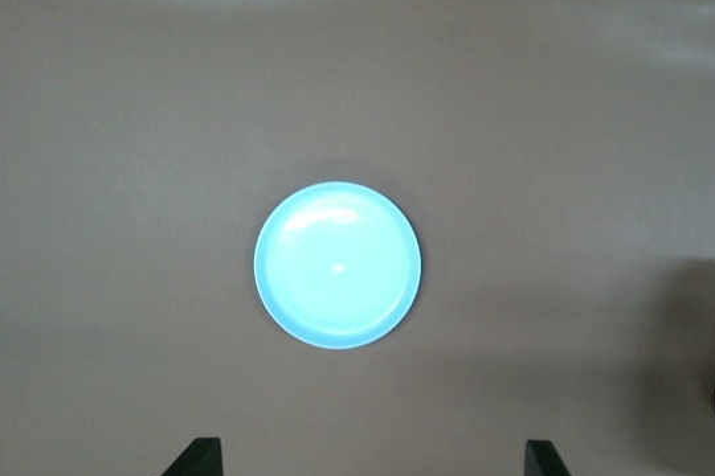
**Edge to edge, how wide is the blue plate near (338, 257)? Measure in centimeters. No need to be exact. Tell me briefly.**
That'd be about 19 centimeters.

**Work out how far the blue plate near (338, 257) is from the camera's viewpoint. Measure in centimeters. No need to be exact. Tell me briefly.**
Its depth is about 58 centimeters.

